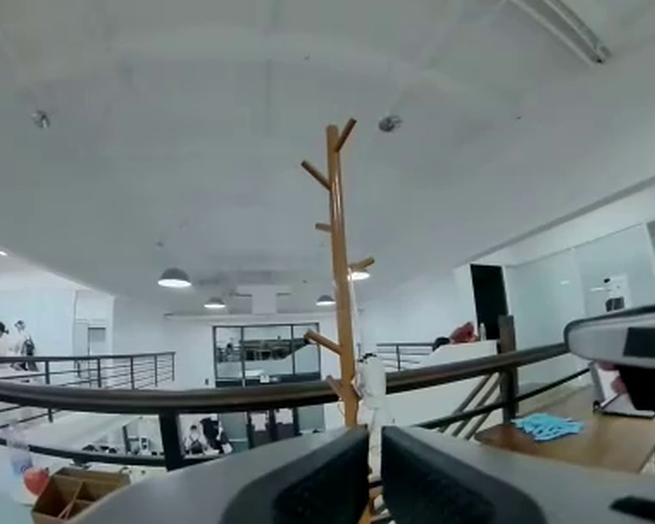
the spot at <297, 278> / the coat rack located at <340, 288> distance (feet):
21
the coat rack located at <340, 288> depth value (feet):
2
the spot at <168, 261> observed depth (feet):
18
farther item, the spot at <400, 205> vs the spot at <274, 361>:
spot at <274, 361>
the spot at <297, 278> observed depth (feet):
23
